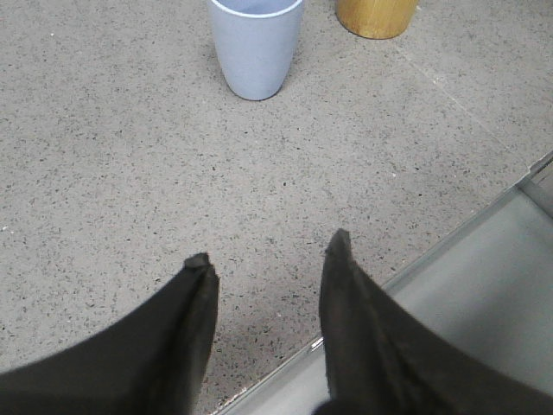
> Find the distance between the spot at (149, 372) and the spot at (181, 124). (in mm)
336
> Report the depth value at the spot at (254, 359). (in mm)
291
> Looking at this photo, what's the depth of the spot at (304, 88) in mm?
412
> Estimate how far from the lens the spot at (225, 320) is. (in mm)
302
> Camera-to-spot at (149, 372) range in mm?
66
